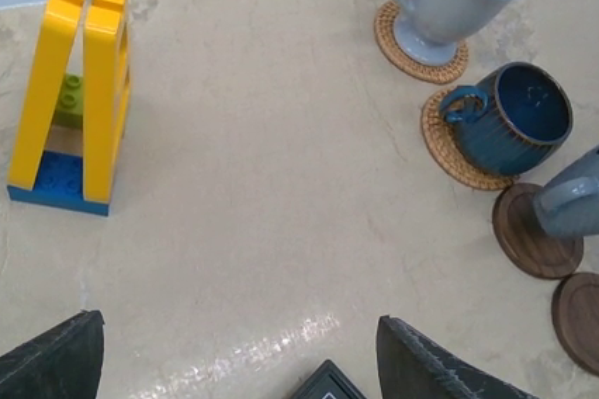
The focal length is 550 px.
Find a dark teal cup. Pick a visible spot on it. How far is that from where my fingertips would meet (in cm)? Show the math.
Where the fingertips would meet: at (238, 329), depth: about 14.8 cm
Dark teal cup: at (487, 111), depth: about 43.1 cm
Ahead = object depth - fingertip depth = 43.1 - 14.8 = 28.3 cm
Right of the fingertips: about 18.0 cm
Down from the fingertips: about -12.5 cm
Straight-line distance = sqrt(ahead^2 + right^2 + down^2) = sqrt(28.3^2 + 18.0^2 + (-12.5)^2) = 35.8 cm
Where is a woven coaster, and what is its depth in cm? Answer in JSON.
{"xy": [446, 73], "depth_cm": 51.4}
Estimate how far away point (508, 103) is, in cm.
48.1
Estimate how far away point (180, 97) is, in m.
0.43
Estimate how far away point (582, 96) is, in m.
0.57
